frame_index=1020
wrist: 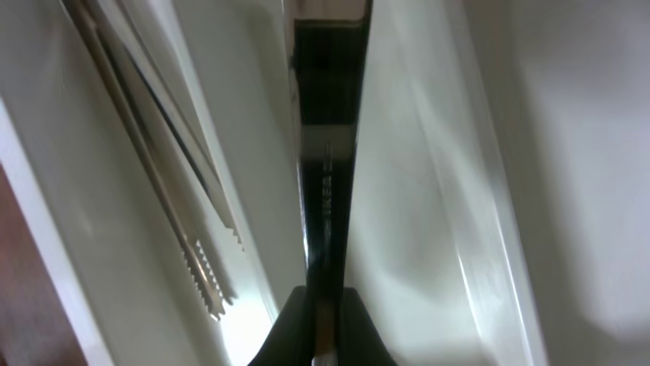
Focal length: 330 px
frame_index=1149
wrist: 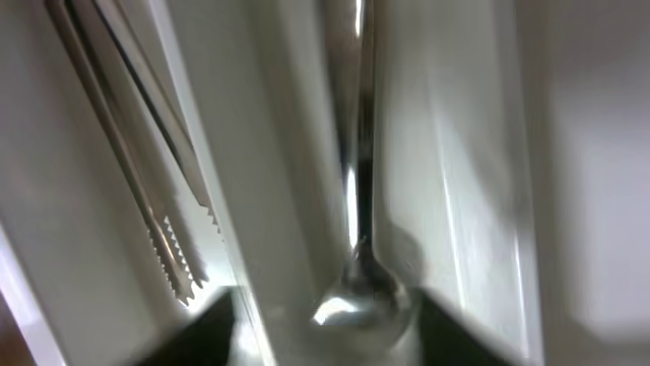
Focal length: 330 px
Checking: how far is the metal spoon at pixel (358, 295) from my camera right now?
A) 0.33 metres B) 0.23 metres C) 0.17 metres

C

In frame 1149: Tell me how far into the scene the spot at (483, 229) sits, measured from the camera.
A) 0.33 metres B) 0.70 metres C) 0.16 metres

C

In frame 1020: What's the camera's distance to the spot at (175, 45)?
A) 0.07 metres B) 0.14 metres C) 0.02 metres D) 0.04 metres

B

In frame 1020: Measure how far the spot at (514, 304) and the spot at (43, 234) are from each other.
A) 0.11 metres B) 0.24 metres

B

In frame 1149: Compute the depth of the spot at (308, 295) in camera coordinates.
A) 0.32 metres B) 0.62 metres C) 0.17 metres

C

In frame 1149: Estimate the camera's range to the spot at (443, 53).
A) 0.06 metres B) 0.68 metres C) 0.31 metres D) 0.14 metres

D

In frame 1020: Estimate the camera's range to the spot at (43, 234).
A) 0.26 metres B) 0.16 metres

B

